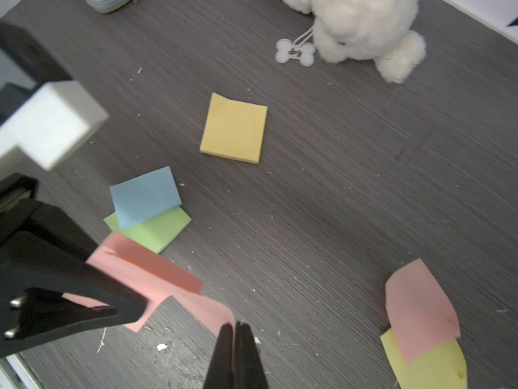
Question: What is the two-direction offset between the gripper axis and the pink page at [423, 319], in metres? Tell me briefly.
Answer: Shift 0.191 m right and 0.127 m down.

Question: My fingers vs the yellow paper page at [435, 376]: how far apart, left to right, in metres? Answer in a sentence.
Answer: I need to move sideways to line up with the yellow paper page at [435, 376], and the move is 0.200 m right.

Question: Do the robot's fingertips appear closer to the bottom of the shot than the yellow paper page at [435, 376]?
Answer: No.

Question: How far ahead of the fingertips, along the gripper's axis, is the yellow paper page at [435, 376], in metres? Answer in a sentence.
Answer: Only counting the approach direction, the yellow paper page at [435, 376] is forward of the fingertip plane by 0.083 m.

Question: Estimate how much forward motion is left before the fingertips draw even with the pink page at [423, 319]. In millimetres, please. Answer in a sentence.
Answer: The gripper's remaining advance to be level with the pink page at [423, 319] is 109 mm.

